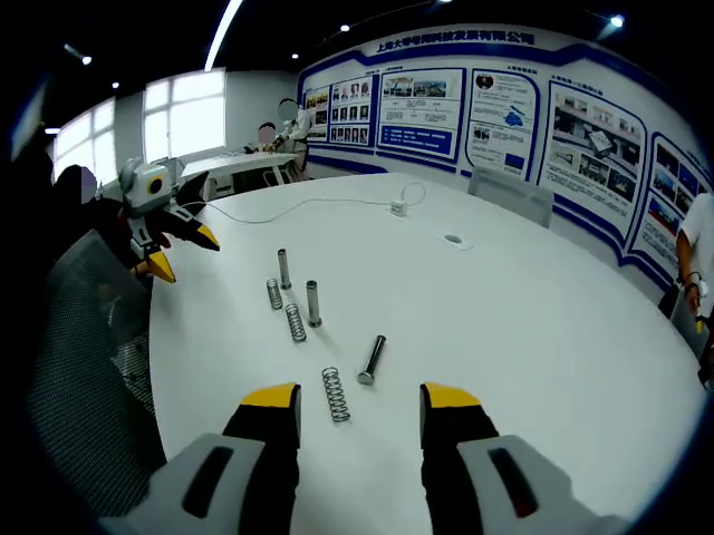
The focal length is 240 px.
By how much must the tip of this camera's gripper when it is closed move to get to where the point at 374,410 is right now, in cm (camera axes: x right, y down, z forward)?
(0.8, 6.1, 6.2)

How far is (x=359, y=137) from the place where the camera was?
2.945 m

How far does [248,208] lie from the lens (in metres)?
0.615

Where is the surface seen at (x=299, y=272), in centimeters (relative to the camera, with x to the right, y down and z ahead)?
(-9.7, -0.4, 36.1)

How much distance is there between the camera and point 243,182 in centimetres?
246.3

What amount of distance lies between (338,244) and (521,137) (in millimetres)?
2017

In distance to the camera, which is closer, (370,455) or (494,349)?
(370,455)

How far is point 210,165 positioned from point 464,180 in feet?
8.573

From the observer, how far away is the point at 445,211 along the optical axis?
696 mm

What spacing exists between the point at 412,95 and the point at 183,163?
3850 mm

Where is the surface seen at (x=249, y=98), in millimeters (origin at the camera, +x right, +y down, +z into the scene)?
(-2104, -3316, 3123)

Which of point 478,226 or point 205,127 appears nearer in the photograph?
point 478,226

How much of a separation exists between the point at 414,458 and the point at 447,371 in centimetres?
10.3

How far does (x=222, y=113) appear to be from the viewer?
2957 mm

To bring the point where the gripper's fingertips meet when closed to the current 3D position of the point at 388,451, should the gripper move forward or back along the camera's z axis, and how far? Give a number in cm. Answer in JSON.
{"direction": "forward", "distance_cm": 2.8}

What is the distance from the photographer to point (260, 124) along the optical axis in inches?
140.94

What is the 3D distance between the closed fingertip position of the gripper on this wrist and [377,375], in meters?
0.103

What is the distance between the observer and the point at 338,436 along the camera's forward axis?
0.164m

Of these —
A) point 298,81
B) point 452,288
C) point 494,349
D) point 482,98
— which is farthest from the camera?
point 298,81

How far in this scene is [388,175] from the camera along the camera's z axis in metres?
1.146

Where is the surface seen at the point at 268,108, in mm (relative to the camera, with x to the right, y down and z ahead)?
(-1815, -3248, 3491)

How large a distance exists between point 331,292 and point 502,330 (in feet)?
0.805

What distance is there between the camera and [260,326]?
26.1 centimetres

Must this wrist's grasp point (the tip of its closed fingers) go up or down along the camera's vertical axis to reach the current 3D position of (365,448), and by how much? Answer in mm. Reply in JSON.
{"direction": "down", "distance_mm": 81}

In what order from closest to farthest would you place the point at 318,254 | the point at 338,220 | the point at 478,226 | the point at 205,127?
the point at 318,254 → the point at 338,220 → the point at 478,226 → the point at 205,127

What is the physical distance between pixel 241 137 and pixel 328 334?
186.77 inches

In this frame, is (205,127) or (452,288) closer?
(452,288)
